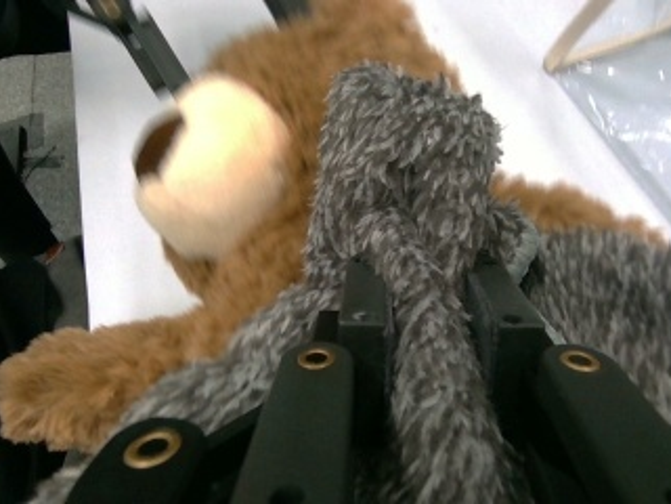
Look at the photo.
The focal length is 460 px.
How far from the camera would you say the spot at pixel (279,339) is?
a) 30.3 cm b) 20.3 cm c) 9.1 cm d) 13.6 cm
c
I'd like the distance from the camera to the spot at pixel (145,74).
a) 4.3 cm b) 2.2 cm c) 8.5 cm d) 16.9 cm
d
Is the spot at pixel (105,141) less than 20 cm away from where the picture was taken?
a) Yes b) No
b
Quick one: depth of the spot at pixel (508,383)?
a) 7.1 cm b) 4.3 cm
a
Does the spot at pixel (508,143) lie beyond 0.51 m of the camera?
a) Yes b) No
b
